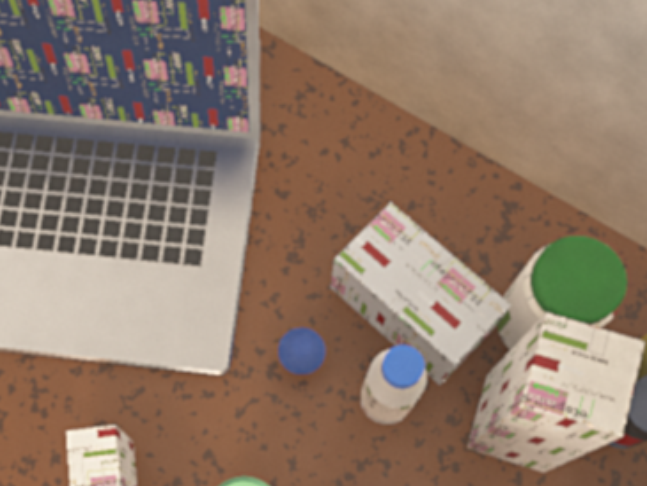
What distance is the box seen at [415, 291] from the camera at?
74.6 cm.
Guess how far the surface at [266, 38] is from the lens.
91.0 cm.
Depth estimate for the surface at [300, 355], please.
76.1 cm.
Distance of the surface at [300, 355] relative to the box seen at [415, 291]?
10.7 cm.
